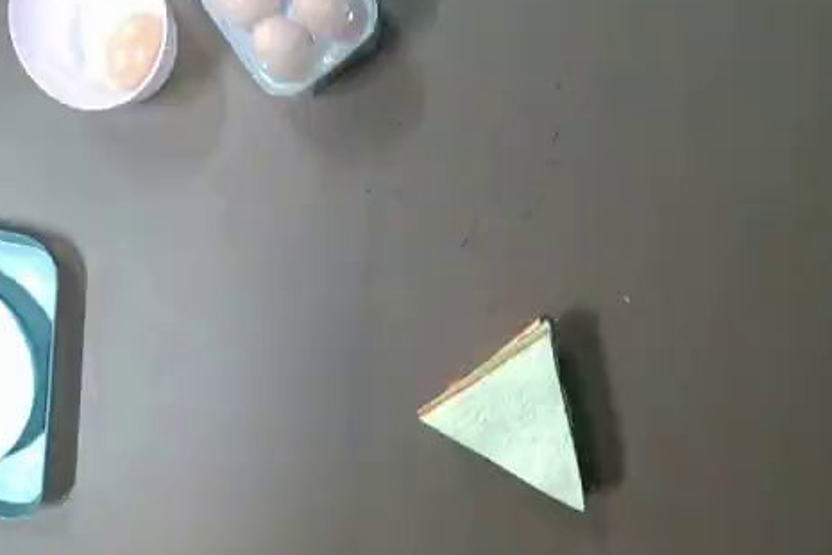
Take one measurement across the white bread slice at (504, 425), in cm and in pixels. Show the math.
Physical size ≈ 9.1 cm
Opposite edges: (449, 436), (568, 413)
Size in pixels = √((568 - 449)² + (436 - 413)²) = 121 px
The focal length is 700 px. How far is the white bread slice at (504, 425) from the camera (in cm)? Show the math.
Depth = focal length × physical size / size in pixels = 700 × 9.1 / 121 = 52.6 cm
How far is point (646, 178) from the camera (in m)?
0.520
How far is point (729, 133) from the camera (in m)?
0.508
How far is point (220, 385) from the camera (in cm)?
58.3
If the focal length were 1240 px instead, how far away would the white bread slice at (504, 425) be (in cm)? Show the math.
Depth = focal length × physical size / size in pixels = 1240 × 9.1 / 121 = 93.3 cm
